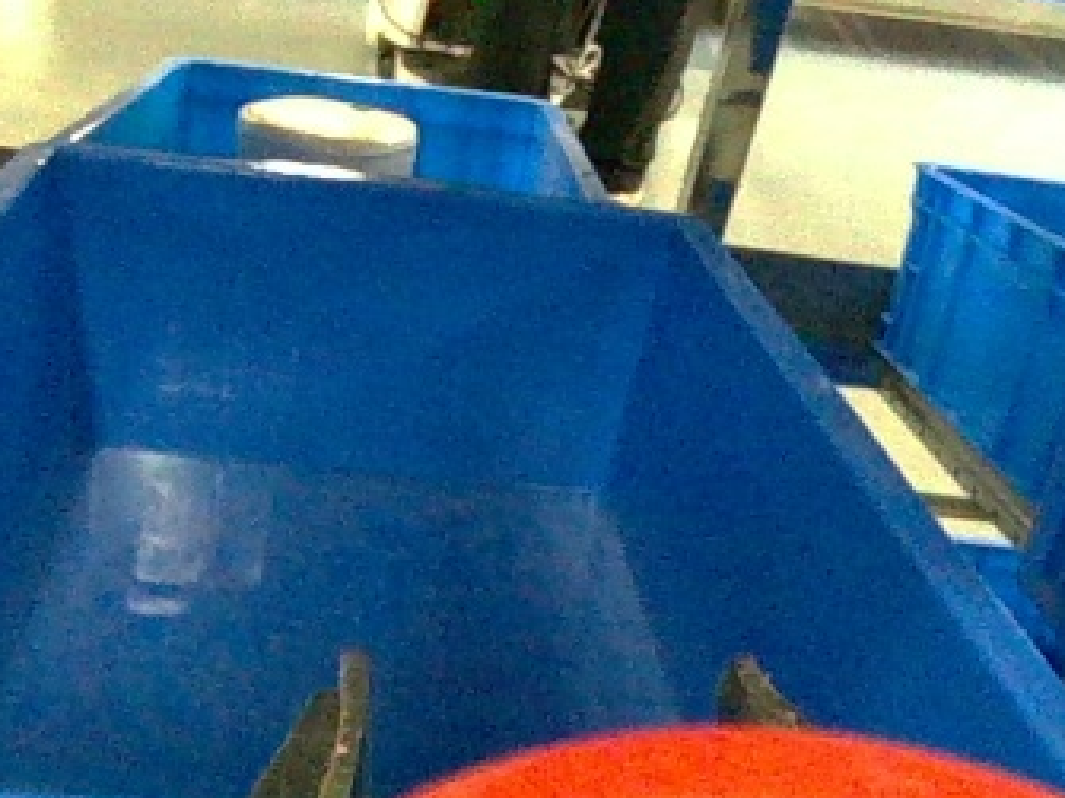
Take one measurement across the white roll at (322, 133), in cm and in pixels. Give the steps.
True span: about 13.5 cm
Endpoints: (238, 122), (415, 146)
Span in pixels = sqrt((415 - 238)^2 + (146 - 122)^2) = 179 px
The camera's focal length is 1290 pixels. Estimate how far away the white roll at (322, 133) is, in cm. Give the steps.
Depth = focal length * true span / span in pixels = 1290 * 13.5 / 179 = 97.3 cm
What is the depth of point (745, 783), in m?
0.070
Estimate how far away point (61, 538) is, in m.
0.639
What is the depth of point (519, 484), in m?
0.736
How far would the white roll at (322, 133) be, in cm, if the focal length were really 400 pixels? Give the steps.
Depth = focal length * true span / span in pixels = 400 * 13.5 / 179 = 30.2 cm
